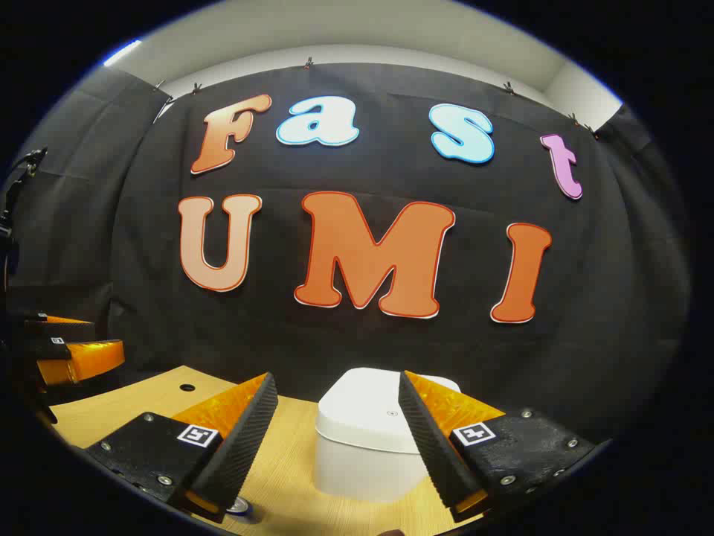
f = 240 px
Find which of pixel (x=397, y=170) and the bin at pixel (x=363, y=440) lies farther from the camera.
pixel (x=397, y=170)
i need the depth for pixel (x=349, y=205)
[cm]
51.5 centimeters
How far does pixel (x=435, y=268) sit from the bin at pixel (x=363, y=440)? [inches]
16.8 inches
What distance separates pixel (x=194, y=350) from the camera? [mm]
613 millimeters
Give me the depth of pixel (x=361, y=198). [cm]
51.7 centimeters
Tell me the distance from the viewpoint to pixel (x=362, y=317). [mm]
553 millimeters
